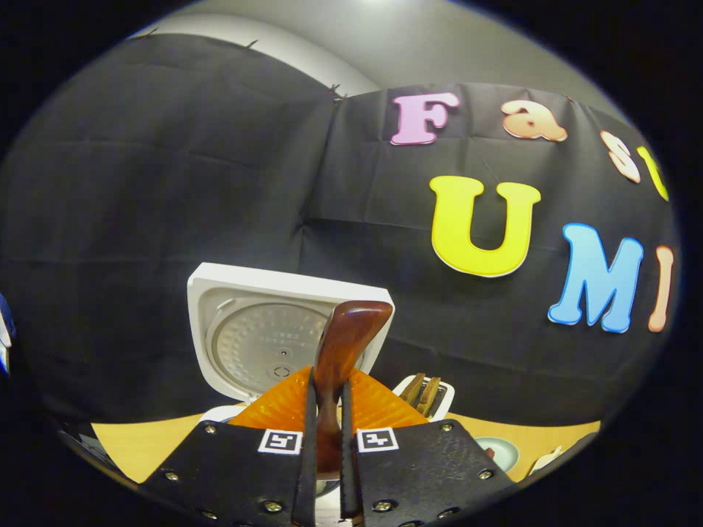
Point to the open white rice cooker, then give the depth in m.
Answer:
[236, 293], 0.252 m

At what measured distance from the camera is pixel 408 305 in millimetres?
714

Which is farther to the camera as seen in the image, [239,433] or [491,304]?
[491,304]

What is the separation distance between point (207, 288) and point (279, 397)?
19.8 centimetres

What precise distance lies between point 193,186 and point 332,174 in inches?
23.49

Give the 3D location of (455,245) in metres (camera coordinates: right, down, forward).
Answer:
(0.312, -0.061, 0.658)

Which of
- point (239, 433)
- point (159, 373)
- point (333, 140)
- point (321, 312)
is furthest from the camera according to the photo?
point (333, 140)

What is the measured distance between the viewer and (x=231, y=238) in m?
0.80

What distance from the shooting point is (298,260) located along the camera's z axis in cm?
101.8

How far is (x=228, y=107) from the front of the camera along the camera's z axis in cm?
63.7

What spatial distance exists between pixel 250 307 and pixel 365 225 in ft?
2.11

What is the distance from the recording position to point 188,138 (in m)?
0.56

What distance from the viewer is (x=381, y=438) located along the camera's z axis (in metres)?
0.06

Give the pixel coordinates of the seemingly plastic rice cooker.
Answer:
[266, 322]

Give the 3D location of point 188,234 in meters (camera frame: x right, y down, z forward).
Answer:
(-0.554, -0.117, 0.664)

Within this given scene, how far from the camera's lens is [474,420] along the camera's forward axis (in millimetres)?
508

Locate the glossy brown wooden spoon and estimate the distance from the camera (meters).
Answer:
[343, 344], 0.103 meters

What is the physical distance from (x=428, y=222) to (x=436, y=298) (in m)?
0.27

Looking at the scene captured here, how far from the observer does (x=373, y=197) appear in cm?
84.8

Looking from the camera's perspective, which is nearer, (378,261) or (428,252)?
(428,252)
